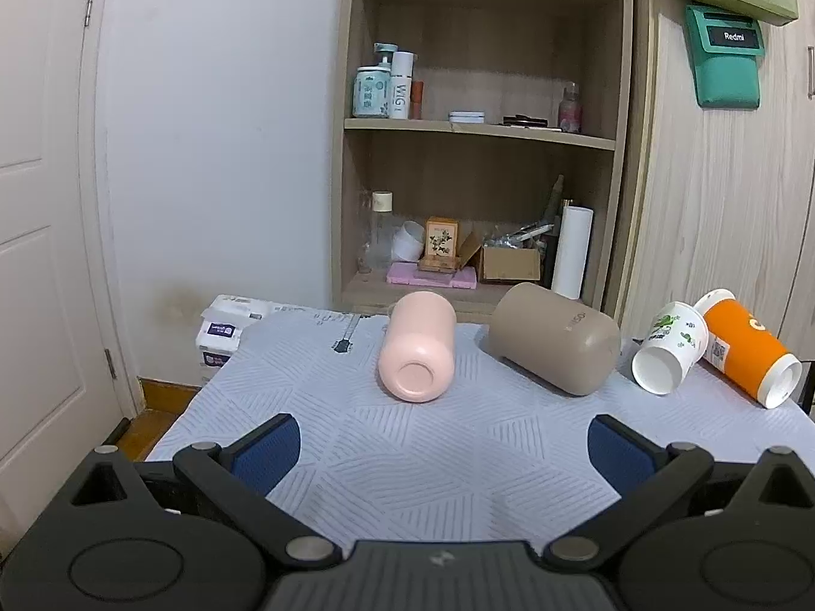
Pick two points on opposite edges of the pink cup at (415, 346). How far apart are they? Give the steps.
Actual size ≈ 5.5 cm
Endpoints: (383, 345), (453, 348)
Apparent size = √((453 − 383)² + (348 − 345)²) = 70 px
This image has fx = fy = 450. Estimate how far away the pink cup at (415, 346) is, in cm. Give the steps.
Distance from the camera = focal length × actual size / apparent size = 450 × 5.5 / 70 = 35.4 cm
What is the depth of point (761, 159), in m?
0.612
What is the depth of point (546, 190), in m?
0.989
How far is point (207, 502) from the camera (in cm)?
7.1
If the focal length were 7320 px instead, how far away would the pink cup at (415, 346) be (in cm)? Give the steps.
Distance from the camera = focal length × actual size / apparent size = 7320 × 5.5 / 70 = 575.1 cm
